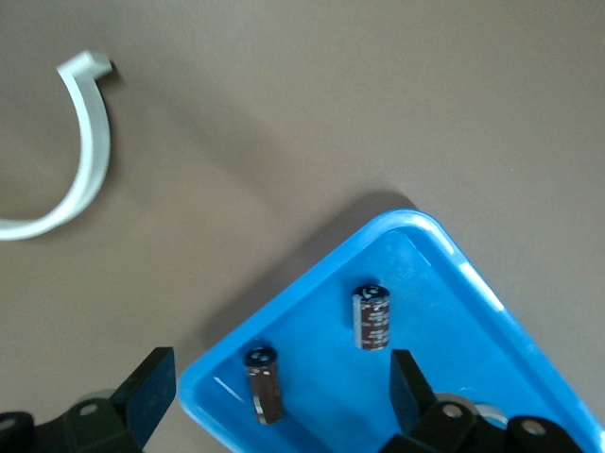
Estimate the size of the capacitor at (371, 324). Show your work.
Real size: about 5.2 cm
Opposite edges: (371, 285), (371, 350)
Apparent size = 350 - 285 = 65 px
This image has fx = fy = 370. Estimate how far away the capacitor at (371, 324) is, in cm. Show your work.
Distance from the camera = focal length * real size / apparent size = 370 * 5.2 / 65 = 29.6 cm
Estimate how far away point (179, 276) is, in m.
0.311
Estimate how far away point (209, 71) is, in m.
0.264
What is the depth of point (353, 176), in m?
0.287
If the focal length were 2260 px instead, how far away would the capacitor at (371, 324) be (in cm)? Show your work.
Distance from the camera = focal length * real size / apparent size = 2260 * 5.2 / 65 = 180.8 cm
